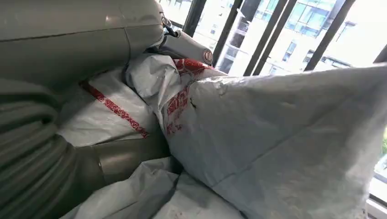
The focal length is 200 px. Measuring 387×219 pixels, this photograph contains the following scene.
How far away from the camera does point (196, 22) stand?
126.70 inches

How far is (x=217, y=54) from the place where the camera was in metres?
3.144
